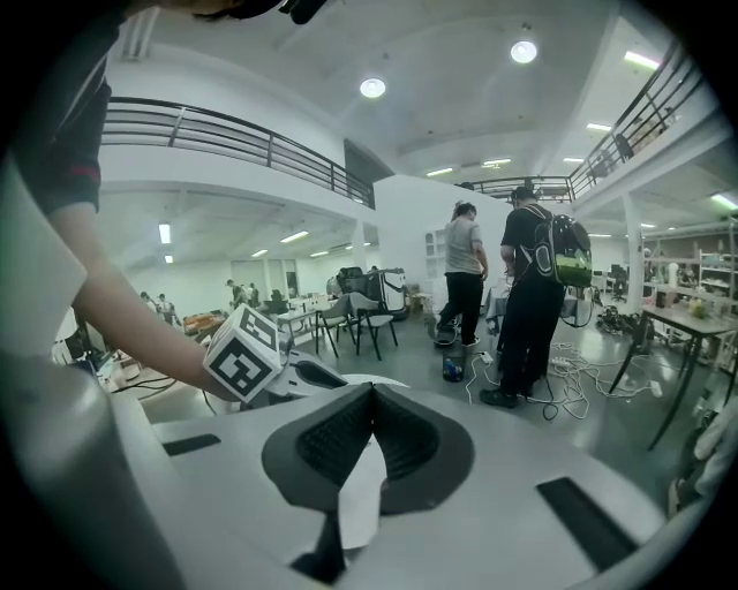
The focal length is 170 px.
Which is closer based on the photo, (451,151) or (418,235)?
(418,235)

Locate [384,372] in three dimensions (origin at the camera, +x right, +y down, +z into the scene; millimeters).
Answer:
(185, 1022, 2168)

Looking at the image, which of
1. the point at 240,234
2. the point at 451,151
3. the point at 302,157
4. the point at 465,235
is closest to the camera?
the point at 465,235

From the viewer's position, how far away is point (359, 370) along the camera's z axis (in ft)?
7.493

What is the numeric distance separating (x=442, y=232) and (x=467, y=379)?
392.3cm

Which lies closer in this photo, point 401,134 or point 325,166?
point 325,166

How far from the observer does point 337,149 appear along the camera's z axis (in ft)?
14.074

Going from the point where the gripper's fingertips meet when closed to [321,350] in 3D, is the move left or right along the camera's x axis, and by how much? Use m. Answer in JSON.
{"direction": "left", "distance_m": 0.898}

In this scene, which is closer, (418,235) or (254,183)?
(254,183)

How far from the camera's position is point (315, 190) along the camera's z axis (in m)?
3.474

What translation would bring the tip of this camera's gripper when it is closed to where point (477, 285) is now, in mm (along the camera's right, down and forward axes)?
(1456, -183, 2028)

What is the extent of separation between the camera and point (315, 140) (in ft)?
11.951

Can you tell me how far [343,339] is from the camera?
11.643ft

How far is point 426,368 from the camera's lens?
211.4cm

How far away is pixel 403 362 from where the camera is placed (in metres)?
2.359

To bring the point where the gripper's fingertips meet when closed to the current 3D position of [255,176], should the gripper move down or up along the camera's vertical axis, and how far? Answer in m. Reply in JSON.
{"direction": "up", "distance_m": 2.169}

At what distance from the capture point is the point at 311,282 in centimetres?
850.9

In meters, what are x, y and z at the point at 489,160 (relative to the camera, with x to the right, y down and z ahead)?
(6.206, -7.006, 6.697)

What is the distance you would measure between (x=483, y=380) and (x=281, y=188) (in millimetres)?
4415

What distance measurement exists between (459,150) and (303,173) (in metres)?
7.736

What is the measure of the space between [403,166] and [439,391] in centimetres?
940.8

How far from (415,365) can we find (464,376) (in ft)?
2.142

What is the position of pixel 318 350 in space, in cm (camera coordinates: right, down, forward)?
(-95.3, 103.8, 307.2)

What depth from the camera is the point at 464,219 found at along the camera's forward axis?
2057 mm

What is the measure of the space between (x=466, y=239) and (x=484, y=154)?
8959mm

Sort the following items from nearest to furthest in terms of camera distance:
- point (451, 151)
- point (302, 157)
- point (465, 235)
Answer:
point (465, 235)
point (302, 157)
point (451, 151)

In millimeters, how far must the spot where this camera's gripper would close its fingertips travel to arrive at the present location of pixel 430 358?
2530
